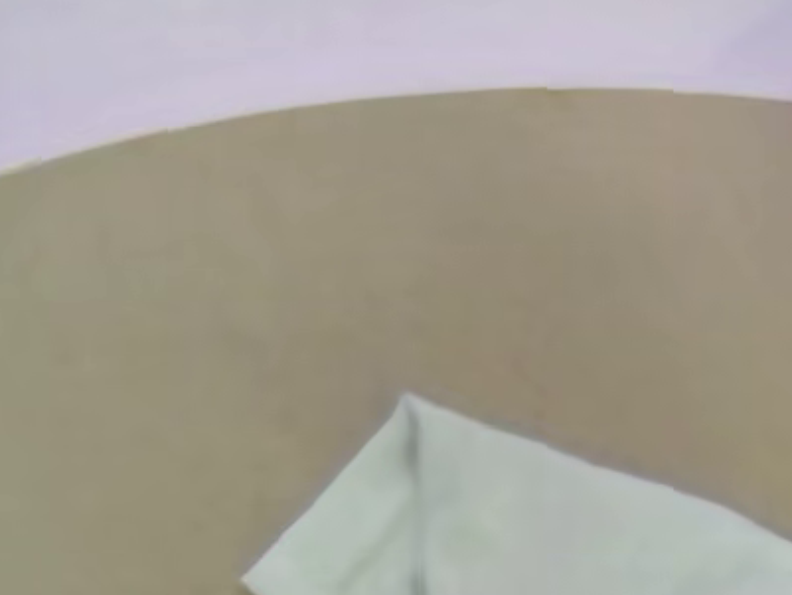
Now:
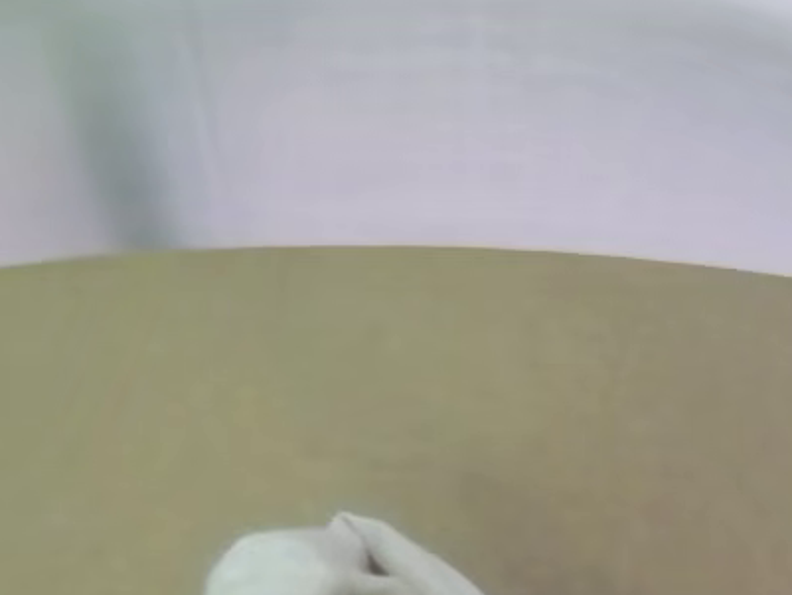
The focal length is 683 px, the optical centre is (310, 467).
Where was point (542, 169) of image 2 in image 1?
[254, 39]
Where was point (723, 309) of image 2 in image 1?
[461, 134]
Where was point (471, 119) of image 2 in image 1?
[175, 7]
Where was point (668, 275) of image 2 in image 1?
[399, 114]
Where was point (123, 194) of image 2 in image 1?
out of view
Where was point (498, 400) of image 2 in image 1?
[247, 266]
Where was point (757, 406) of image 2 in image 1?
[512, 217]
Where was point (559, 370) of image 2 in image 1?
[303, 224]
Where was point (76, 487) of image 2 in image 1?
out of view
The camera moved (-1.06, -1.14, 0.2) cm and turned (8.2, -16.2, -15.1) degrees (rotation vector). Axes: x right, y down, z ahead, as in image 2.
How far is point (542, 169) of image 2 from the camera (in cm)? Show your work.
In image 1: (254, 39)
Lens distortion: too large to triangulate
Depth by eye ≈ 38.1 cm
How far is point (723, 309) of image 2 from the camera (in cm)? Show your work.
In image 1: (461, 134)
Lens distortion: too large to triangulate
Depth by eye ≈ 34.2 cm
